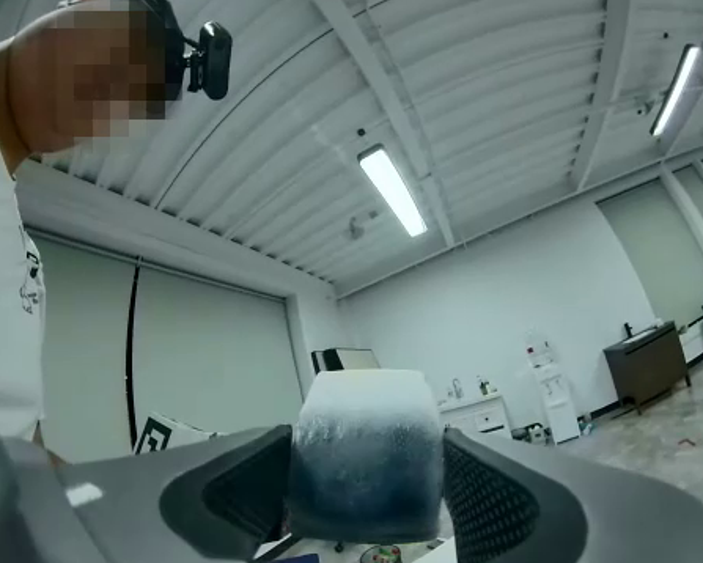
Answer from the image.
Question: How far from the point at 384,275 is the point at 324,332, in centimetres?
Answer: 125 centimetres

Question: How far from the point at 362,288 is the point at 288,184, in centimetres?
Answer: 230 centimetres

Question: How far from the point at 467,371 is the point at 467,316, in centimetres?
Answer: 75 centimetres

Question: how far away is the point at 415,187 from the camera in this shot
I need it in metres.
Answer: 2.40 metres

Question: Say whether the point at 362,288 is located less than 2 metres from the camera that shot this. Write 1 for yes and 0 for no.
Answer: 0

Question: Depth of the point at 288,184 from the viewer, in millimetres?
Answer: 2043 millimetres

